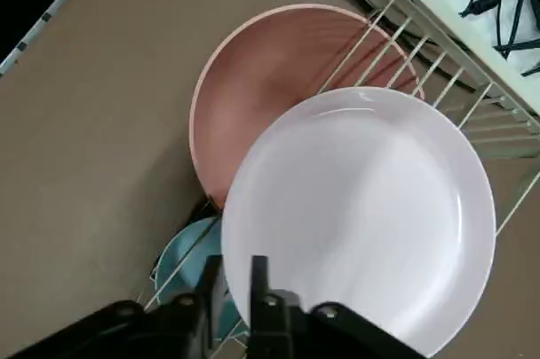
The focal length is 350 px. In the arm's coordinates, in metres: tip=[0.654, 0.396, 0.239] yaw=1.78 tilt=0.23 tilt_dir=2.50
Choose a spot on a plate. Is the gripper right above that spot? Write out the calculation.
Plate: at (363, 195)
Where the gripper would land: (239, 274)
Offset right in the image ≈ 0.065 m
Offset up in the image ≈ 0.034 m
Image right, in the arm's axes = (cos(yaw), sin(yaw)) = (cos(1.78), sin(1.78)) = (-0.208, 0.978)
Image up, in the arm's axes = (-sin(yaw), cos(yaw)) = (-0.978, -0.208)
Move = offset right × image right + offset up × image up = 0.065 × (-0.208, 0.978) + 0.034 × (-0.978, -0.208) = (-0.047, 0.056) m
New position = tip + move = (0.654, 0.396) + (-0.047, 0.056) = (0.607, 0.452) m
Distance to move = √((-0.047)² + 0.056²) = 0.073 m
Lined up (within 0.02 m)? 0.073 ≥ 0.02, so no
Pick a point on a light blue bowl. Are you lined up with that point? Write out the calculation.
Light blue bowl: at (186, 279)
Where the gripper would land: (239, 274)
Offset right in the image ≈ -0.031 m
Offset up in the image ≈ -0.054 m
Image right, in the arm's axes = (cos(yaw), sin(yaw)) = (cos(1.78), sin(1.78)) = (-0.208, 0.978)
Image up, in the arm's axes = (-sin(yaw), cos(yaw)) = (-0.978, -0.208)
Move = offset right × image right + offset up × image up = -0.031 × (-0.208, 0.978) + (-0.054) × (-0.978, -0.208) = (0.059, -0.019) m
New position = tip + move = (0.654, 0.396) + (0.059, -0.019) = (0.713, 0.377) m
Distance to move = √(0.059² + (-0.019)²) = 0.062 m
Lined up (within 0.02 m)? 0.062 ≥ 0.02, so no
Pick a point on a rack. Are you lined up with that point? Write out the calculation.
Rack: at (488, 99)
Where the gripper would land: (239, 274)
Offset right in the image ≈ 0.204 m
Offset up in the image ≈ 0.102 m
Image right, in the arm's axes = (cos(yaw), sin(yaw)) = (cos(1.78), sin(1.78)) = (-0.208, 0.978)
Image up, in the arm's axes = (-sin(yaw), cos(yaw)) = (-0.978, -0.208)
Move = offset right × image right + offset up × image up = 0.204 × (-0.208, 0.978) + 0.102 × (-0.978, -0.208) = (-0.142, 0.178) m
New position = tip + move = (0.654, 0.396) + (-0.142, 0.178) = (0.512, 0.574) m
Distance to move = √((-0.142)² + 0.178²) = 0.228 m
Lined up (within 0.02 m)? 0.228 ≥ 0.02, so no
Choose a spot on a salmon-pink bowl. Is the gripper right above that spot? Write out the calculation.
Salmon-pink bowl: at (278, 58)
Where the gripper would land: (239, 274)
Offset right in the image ≈ 0.056 m
Offset up in the image ≈ 0.156 m
Image right, in the arm's axes = (cos(yaw), sin(yaw)) = (cos(1.78), sin(1.78)) = (-0.208, 0.978)
Image up, in the arm's axes = (-sin(yaw), cos(yaw)) = (-0.978, -0.208)
Move = offset right × image right + offset up × image up = 0.056 × (-0.208, 0.978) + 0.156 × (-0.978, -0.208) = (-0.164, 0.022) m
New position = tip + move = (0.654, 0.396) + (-0.164, 0.022) = (0.490, 0.418) m
Distance to move = √((-0.164)² + 0.022²) = 0.165 m
Lined up (within 0.02 m)? 0.165 ≥ 0.02, so no
